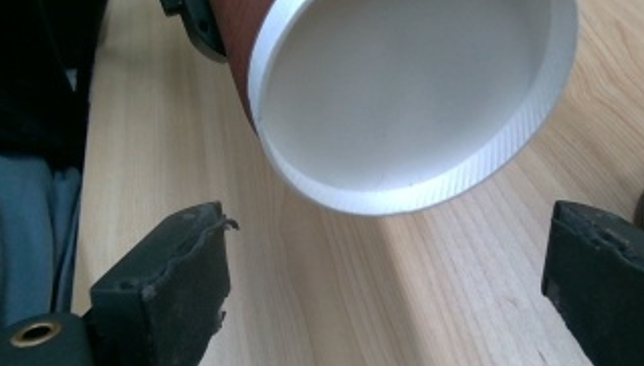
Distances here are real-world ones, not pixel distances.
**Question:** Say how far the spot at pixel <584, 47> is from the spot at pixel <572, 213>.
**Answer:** 22.9cm.

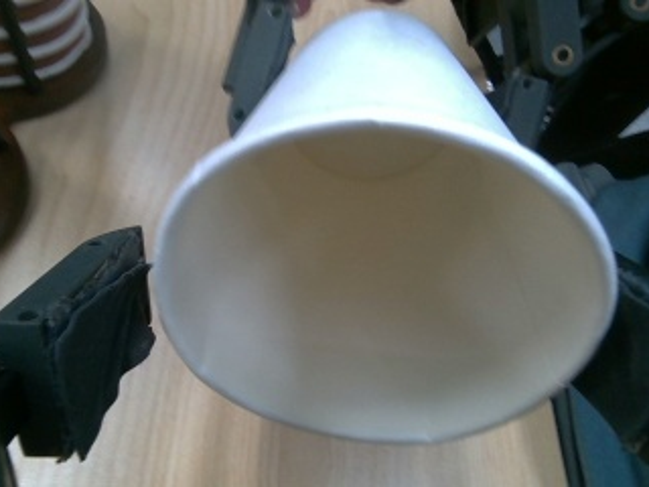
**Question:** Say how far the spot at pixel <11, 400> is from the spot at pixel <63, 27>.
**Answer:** 21.0cm.

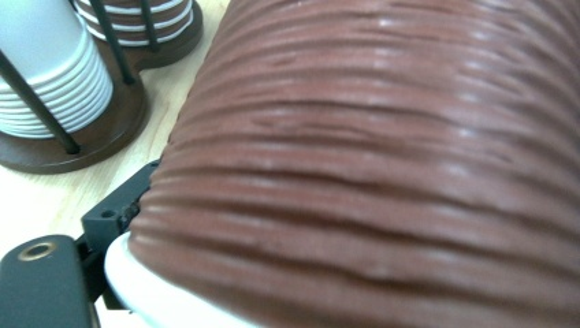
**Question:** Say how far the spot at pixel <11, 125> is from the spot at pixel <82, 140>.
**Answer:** 3.5cm.

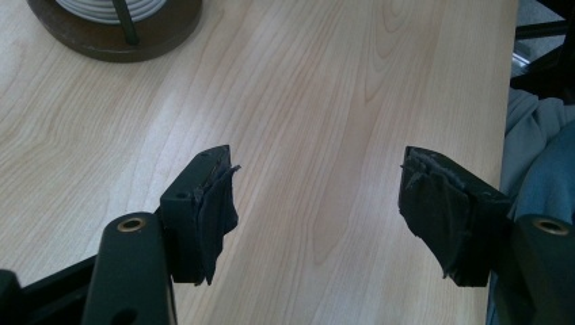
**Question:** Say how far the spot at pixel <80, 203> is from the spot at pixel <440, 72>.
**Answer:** 28.5cm.

